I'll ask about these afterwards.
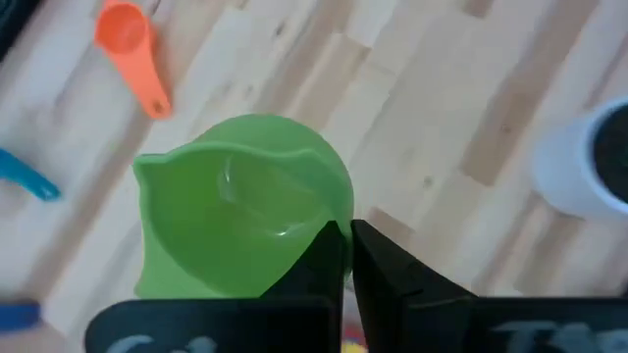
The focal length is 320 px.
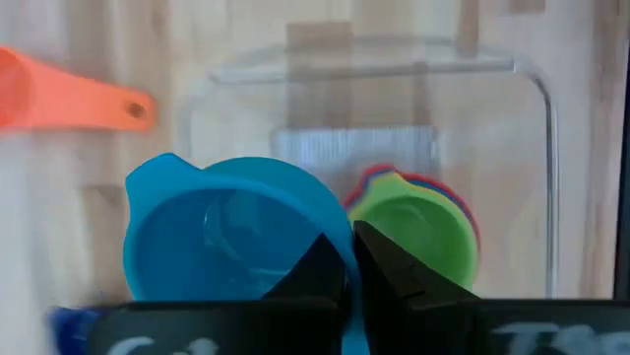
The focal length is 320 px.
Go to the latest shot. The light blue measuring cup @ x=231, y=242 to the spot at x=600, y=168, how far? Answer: 25.3 centimeters.
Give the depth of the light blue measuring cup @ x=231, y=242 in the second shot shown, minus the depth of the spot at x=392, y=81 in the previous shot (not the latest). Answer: -21.3 centimeters.
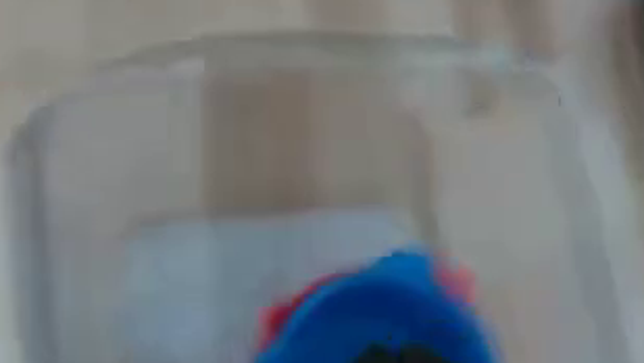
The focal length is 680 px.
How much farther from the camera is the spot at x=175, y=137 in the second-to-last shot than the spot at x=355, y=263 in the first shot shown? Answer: 15.1 centimeters.
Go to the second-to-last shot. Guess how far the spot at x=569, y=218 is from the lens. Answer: 22.6 centimeters.
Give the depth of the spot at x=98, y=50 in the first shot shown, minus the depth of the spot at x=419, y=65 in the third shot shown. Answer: 6.1 centimeters.
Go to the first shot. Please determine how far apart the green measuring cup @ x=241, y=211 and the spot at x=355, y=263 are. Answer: 6.9 centimeters.
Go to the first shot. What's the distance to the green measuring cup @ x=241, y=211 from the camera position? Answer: 14.3 centimeters.
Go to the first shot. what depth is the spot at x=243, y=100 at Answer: 35.5 centimeters.
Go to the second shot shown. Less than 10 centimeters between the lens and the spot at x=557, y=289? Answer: No.
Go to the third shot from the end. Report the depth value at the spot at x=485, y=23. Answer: 33.0 centimeters.
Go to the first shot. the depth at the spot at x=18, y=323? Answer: 35.1 centimeters.
